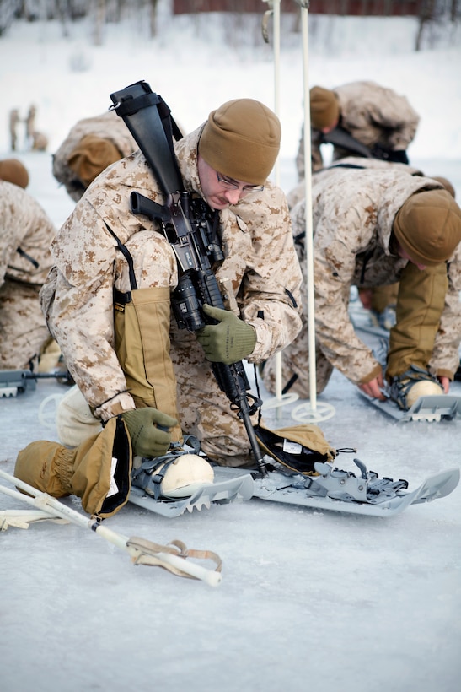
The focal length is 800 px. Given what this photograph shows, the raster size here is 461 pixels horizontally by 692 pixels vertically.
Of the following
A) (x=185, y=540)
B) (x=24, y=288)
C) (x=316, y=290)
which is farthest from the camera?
(x=24, y=288)

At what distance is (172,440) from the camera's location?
262 cm

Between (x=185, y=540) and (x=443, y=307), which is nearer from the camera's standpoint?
(x=185, y=540)

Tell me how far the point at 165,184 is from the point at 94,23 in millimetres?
18397

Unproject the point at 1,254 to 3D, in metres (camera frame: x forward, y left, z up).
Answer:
(4.27, 1.22, 0.49)

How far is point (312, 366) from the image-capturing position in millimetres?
3637

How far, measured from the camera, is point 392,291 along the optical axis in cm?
618

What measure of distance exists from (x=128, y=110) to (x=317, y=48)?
16.6 metres

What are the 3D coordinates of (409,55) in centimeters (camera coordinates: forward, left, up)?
(1748, -389, 632)

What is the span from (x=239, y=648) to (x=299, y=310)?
5.20ft

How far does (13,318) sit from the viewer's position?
4613mm

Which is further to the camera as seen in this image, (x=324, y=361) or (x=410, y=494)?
(x=324, y=361)

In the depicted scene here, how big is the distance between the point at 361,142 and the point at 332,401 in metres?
2.66

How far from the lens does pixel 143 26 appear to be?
19.1m

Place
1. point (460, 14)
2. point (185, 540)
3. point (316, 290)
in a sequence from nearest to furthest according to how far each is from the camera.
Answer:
point (185, 540) < point (316, 290) < point (460, 14)

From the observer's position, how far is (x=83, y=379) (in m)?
2.57

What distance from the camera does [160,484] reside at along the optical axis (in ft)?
8.23

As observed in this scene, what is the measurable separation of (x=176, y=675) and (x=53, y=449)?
1.13m

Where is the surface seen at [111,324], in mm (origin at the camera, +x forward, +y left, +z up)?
(2621, 388, 70)

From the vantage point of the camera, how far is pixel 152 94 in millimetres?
2750

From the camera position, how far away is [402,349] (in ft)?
13.1

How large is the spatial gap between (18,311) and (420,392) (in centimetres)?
232
